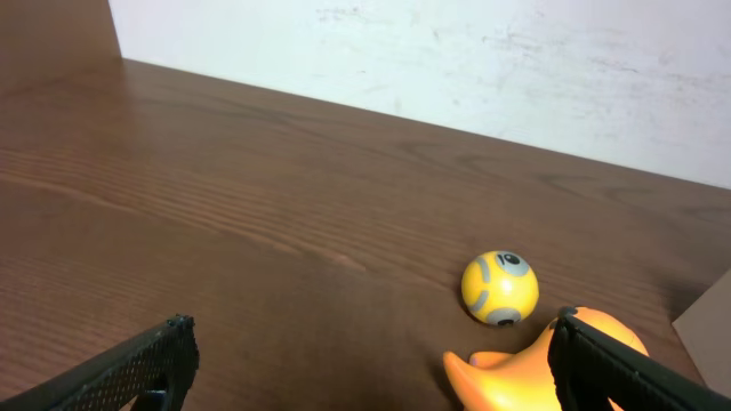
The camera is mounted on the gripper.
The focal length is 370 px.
If the arm jogs its gripper a bit to the left in the camera image, does that move it toward or away from the yellow ball?
away from
Would the test x < width / 2 evaluate to true for the yellow ball?
no
Which sideways error, left or right from the camera's view, does the gripper have when the orange-yellow toy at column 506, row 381 is the reference?
left
